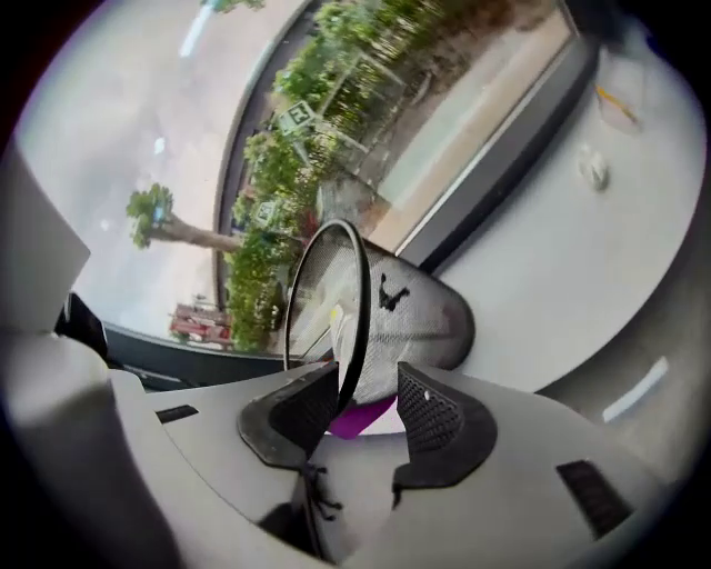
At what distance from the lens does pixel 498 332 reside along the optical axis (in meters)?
0.21

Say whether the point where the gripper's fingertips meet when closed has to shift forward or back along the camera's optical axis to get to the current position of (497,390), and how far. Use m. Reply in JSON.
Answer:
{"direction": "back", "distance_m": 0.050}

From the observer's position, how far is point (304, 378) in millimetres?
76

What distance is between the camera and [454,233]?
0.27 metres

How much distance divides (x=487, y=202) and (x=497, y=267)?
11.1 cm

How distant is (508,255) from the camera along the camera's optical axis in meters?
0.22

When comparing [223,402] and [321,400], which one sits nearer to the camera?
[223,402]

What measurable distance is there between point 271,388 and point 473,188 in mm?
362

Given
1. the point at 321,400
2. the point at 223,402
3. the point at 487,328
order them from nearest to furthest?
the point at 223,402
the point at 321,400
the point at 487,328

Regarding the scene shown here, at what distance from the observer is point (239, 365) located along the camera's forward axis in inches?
20.84

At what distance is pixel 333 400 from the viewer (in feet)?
0.30

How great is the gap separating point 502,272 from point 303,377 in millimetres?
301

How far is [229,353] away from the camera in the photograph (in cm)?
52.2

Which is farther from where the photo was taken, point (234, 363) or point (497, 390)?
point (234, 363)

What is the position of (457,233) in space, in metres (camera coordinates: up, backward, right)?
(0.088, -0.271, 0.174)

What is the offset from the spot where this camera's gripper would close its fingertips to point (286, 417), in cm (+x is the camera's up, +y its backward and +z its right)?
(0.0, 5.4, -2.2)

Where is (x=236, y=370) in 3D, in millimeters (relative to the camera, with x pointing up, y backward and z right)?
(-335, -513, -472)

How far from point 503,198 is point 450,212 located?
102mm

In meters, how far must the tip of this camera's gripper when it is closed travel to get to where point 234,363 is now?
0.68

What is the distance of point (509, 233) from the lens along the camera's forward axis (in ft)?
0.71

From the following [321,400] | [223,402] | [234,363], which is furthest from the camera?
[234,363]

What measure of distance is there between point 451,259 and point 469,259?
0.04 meters

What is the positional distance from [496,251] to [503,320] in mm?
114

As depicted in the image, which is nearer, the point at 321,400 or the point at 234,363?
the point at 321,400

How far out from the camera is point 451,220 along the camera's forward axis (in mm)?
270

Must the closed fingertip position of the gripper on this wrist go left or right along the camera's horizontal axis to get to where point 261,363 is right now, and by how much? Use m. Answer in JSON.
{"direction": "left", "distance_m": 0.387}

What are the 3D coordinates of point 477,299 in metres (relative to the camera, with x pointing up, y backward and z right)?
(-0.028, -0.250, 0.197)
